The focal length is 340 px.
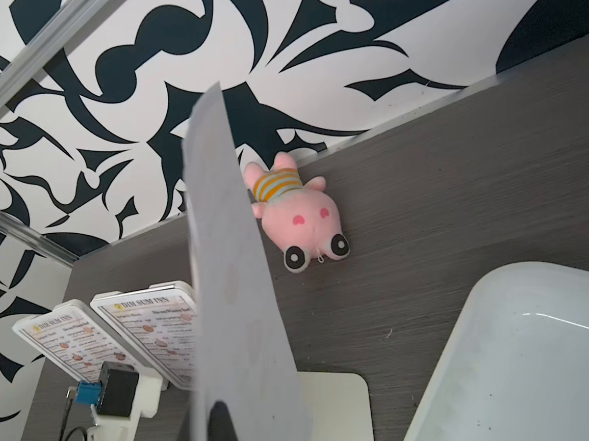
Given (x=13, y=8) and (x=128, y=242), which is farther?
(x=128, y=242)

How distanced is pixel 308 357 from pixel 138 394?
0.269 metres

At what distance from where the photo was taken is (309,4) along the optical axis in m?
0.495

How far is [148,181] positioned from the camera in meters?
0.706

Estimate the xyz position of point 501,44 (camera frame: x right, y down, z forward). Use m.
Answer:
(0.288, -0.239, 0.577)

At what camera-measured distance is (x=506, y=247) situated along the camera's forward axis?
454mm

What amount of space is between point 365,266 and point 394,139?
0.700 feet

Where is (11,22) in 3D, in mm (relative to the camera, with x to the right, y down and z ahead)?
(-418, -278, 430)

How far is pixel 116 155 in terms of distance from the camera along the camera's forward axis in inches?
25.52

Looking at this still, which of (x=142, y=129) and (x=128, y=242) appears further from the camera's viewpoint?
(x=128, y=242)

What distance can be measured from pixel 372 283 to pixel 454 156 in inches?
8.15

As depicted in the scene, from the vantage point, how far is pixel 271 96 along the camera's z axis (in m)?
0.592

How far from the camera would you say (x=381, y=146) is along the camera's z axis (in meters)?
0.606

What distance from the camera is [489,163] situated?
0.516 m

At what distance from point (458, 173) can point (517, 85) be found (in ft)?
0.492

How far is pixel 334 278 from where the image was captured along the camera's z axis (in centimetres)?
51.9

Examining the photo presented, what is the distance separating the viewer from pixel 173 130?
0.620 meters

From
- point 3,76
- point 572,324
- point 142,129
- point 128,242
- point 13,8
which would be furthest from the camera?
point 128,242

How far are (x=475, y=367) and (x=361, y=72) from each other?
411 millimetres

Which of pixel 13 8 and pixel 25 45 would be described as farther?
pixel 25 45

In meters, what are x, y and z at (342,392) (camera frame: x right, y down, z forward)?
(0.053, 0.195, 0.438)

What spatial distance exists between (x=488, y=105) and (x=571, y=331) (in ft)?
1.002

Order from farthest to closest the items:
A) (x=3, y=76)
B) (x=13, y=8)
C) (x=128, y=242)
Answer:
1. (x=128, y=242)
2. (x=3, y=76)
3. (x=13, y=8)
